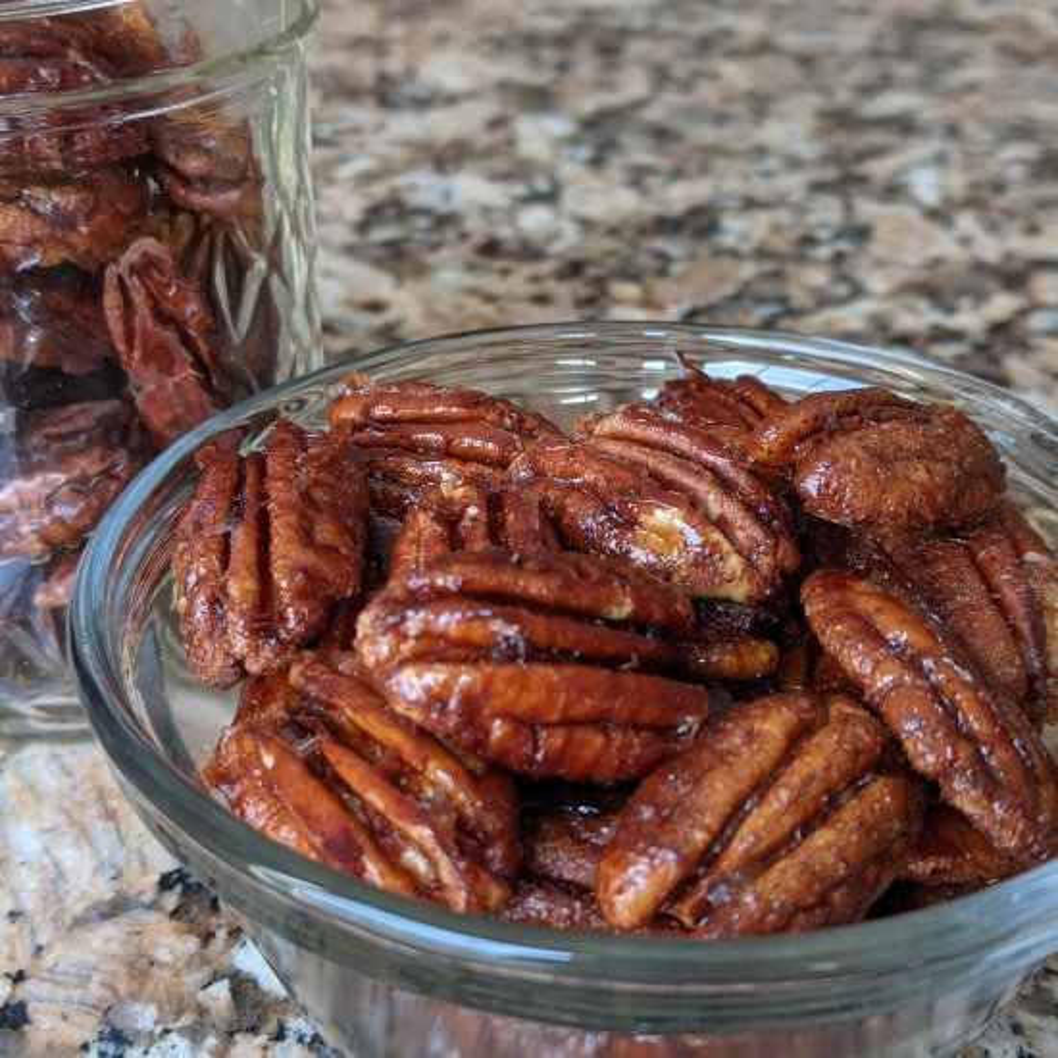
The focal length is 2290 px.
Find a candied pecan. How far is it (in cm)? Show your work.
Location: (537, 660)
Opposite edges: (360, 618), (706, 703)
Span in pixels = √((706 - 360)² + (703 - 618)²) = 356 px
Real span ≈ 3.0 cm
Distance = focal length · real span / span in pixels = 2290 · 3.0 / 356 = 19.3 cm
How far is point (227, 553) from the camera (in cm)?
21.9
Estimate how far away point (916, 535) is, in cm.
21.8
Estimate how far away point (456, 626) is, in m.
0.19
